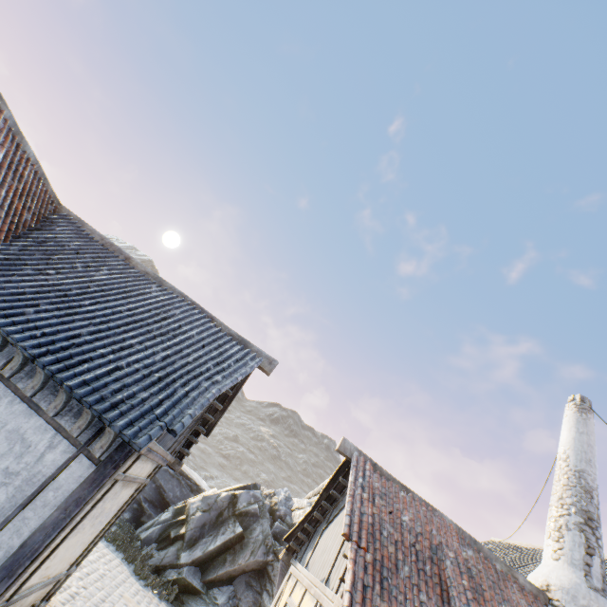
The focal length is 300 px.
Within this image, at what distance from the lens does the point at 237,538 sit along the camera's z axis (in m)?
11.9

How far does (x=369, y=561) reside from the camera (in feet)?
17.5

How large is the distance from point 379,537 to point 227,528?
8.96 metres

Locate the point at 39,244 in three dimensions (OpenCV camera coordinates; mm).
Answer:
(-5949, -1335, 6836)

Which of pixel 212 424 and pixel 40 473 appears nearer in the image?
pixel 40 473

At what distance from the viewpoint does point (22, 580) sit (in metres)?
4.12

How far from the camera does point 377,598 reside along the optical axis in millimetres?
4840

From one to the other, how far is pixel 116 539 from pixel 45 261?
34.1 ft

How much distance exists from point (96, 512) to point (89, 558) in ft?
19.2

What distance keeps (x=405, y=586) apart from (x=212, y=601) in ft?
28.7

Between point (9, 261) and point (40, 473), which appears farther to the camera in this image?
point (9, 261)

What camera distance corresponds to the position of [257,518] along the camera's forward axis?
13.0 metres

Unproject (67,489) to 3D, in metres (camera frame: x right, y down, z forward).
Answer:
(-3.45, 2.72, 4.44)

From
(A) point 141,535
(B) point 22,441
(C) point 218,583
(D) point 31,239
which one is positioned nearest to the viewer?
(B) point 22,441

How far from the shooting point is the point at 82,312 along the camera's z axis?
5.75m

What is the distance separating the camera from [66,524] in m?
4.25

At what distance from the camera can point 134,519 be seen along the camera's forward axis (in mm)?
13703

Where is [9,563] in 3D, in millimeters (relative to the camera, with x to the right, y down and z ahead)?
(-3778, 3351, 3906)

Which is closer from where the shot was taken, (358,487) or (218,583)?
(358,487)

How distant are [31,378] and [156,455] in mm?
2574

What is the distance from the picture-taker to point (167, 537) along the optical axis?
12.2 metres

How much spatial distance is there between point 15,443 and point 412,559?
7.28 metres

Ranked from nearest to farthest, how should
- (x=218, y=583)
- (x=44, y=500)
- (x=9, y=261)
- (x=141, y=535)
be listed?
(x=44, y=500)
(x=9, y=261)
(x=218, y=583)
(x=141, y=535)
